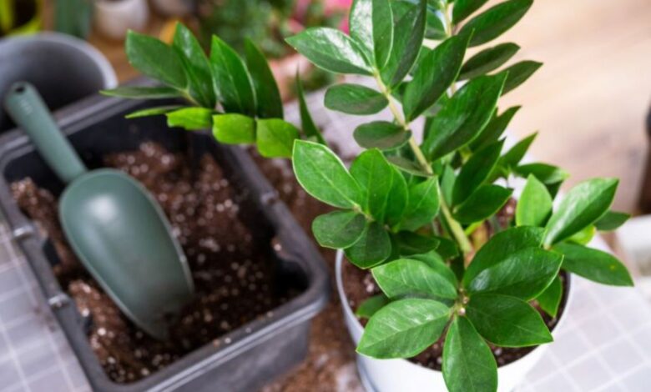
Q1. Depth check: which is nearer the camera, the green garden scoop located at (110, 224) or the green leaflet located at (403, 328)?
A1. The green leaflet

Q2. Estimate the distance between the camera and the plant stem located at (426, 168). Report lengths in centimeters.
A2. About 76.0 centimetres

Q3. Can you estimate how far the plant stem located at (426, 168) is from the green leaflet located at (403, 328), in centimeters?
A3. About 11.7 centimetres

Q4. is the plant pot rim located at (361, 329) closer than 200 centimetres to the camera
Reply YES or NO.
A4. YES

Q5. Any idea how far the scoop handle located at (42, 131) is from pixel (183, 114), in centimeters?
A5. About 22.5 centimetres

